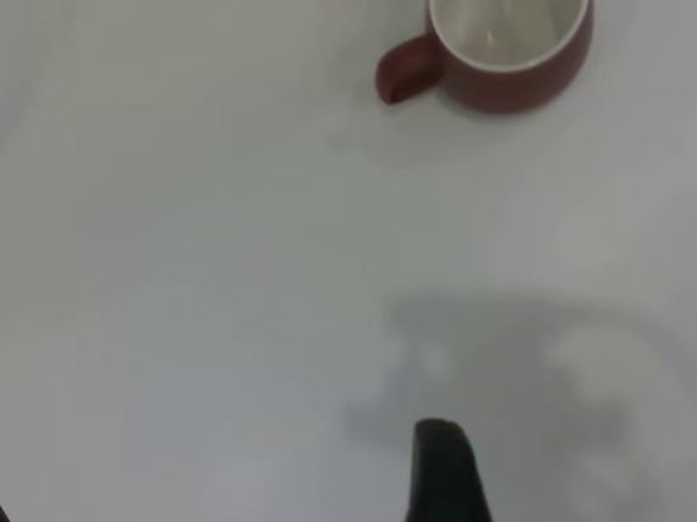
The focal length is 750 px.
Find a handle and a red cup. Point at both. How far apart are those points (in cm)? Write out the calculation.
Handle: at (410, 70), depth ≈ 41.5 cm
Red cup: at (504, 55), depth ≈ 45.2 cm
Gap in the image plane ≈ 6.4 cm
Depth gap = 45.2 - 41.5 = 3.7 cm
Straight-line distance = sqrt(gap in the image plane^2 + depth gap^2) = sqrt(6.4^2 + 3.7^2) = 7.4 cm
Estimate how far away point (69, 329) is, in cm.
54.1
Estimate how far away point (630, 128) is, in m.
0.45
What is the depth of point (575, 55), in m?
0.40
